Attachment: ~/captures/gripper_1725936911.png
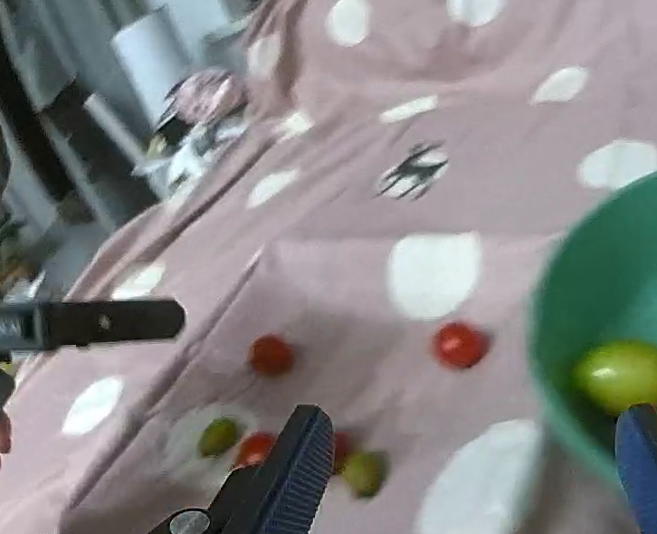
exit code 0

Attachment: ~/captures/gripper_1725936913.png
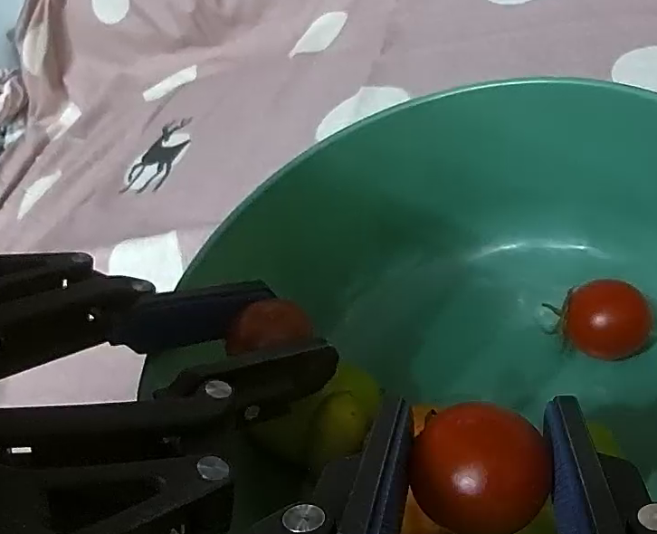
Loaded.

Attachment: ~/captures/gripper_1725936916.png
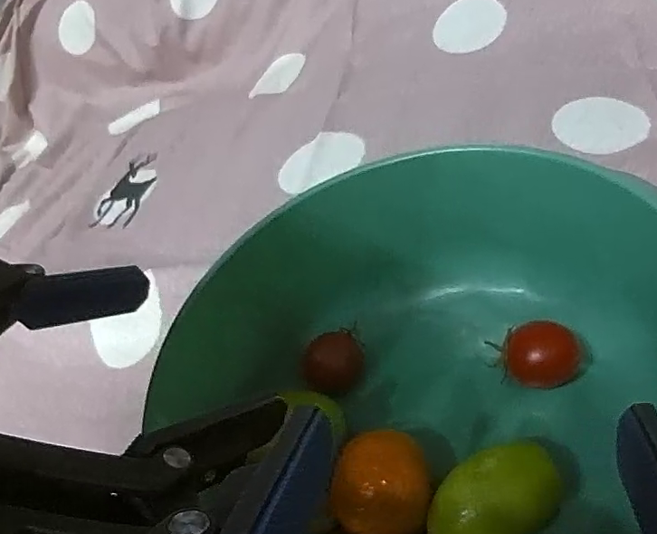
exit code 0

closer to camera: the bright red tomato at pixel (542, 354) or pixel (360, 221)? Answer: the bright red tomato at pixel (542, 354)
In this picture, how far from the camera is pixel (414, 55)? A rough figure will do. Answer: 47 centimetres
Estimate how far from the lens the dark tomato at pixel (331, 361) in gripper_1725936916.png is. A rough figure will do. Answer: 25 centimetres
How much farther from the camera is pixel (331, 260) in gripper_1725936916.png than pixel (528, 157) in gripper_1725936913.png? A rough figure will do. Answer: 6 centimetres
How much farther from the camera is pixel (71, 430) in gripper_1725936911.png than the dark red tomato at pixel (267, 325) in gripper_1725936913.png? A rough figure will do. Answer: 28 centimetres
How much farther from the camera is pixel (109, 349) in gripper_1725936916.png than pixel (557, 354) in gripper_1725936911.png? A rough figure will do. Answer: 12 centimetres
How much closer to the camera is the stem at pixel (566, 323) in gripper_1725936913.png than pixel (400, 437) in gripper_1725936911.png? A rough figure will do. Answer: 11 centimetres
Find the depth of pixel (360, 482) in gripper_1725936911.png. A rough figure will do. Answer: 27 centimetres
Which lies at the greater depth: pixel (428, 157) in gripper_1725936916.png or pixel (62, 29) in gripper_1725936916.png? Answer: pixel (62, 29) in gripper_1725936916.png
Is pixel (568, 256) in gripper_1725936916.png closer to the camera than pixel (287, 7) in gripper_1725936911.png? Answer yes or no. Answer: yes
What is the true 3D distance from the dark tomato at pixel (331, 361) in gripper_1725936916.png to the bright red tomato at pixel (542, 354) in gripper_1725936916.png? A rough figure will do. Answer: 9 centimetres
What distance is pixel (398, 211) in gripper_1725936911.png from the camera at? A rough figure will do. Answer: 48 centimetres
